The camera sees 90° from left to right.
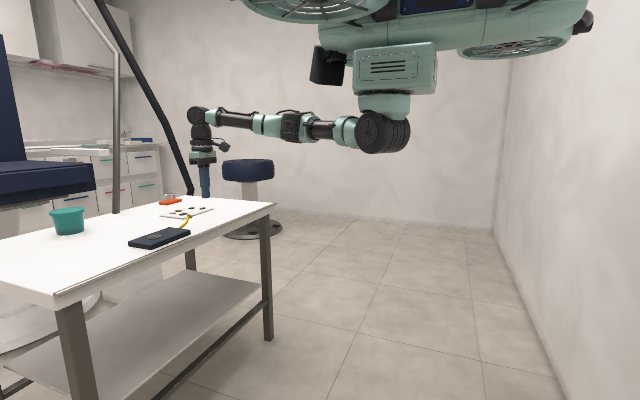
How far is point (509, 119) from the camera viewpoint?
2.997 m

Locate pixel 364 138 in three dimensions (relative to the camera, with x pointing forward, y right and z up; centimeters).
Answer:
(70.5, 9.8, 13.6)

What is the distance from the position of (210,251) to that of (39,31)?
12.108 feet

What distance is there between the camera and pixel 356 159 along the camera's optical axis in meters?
3.781

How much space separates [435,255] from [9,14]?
4.854m

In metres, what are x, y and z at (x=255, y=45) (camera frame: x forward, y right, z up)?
(3.970, -0.802, 1.921)

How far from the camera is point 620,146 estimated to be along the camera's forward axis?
1.033 m

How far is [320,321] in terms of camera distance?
1815 millimetres

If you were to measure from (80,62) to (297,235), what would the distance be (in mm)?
3471

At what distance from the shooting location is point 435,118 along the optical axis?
3379 millimetres

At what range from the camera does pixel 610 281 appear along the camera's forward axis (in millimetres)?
1029

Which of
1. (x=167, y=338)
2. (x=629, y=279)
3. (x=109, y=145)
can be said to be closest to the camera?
(x=629, y=279)

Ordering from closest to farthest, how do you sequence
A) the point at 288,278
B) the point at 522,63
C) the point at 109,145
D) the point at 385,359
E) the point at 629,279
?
1. the point at 629,279
2. the point at 385,359
3. the point at 288,278
4. the point at 522,63
5. the point at 109,145

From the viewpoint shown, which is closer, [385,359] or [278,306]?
[385,359]

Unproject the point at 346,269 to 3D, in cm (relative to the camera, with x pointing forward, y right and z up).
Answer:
(249.8, 20.7, -54.4)

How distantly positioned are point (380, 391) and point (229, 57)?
4.111 m

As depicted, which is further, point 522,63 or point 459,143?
point 459,143

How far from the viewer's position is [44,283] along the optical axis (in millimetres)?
724

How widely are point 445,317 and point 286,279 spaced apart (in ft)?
3.575

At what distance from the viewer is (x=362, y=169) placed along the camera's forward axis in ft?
12.394

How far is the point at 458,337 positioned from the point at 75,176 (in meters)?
2.233

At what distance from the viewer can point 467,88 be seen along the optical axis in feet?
10.553

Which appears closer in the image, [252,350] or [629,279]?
[629,279]
